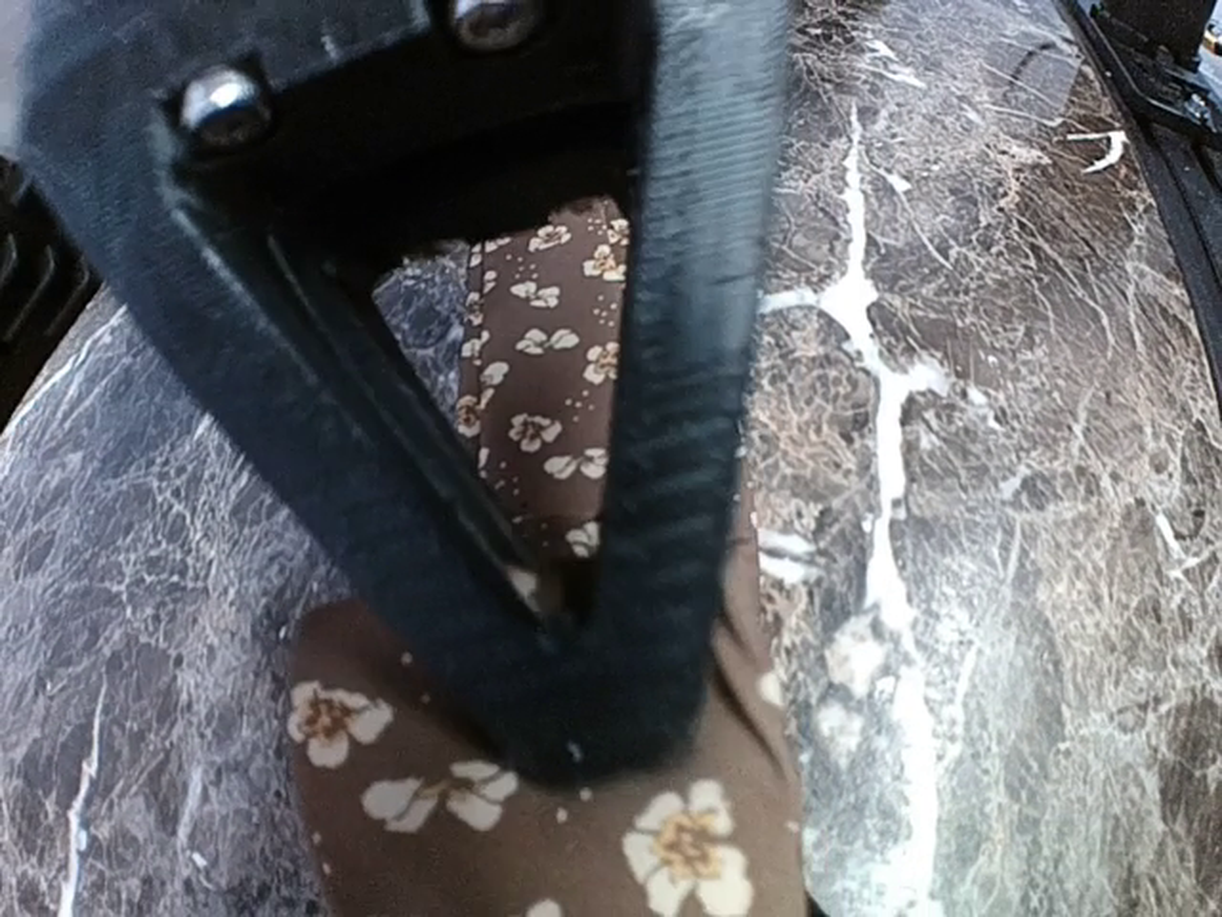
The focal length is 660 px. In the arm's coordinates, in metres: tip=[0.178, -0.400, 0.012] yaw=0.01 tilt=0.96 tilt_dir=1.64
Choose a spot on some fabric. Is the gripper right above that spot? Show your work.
Fabric: at (520, 839)
Where the gripper would land: (610, 808)
Gap right in the picture ≈ -0.005 m
Gap up in the picture ≈ -0.004 m
Picture right, in the arm's axes = (cos(yaw), sin(yaw)) = (cos(0.01), sin(0.01)) = (1.000, 0.010)
Picture up, in the arm's axes = (-sin(yaw), cos(yaw)) = (-0.010, 1.000)
Move = gap right × picture right + gap up × picture up = -0.005 × (1.000, 0.010) + (-0.004) × (-0.010, 1.000) = (-0.005, -0.004) m
Target = tip + move = (0.178, -0.400) + (-0.005, -0.004) = (0.173, -0.404) m
Length of the move = √((-0.005)² + (-0.004)²) = 0.006 m
Lined up (within 0.02 m)? 0.006 < 0.02, so yes
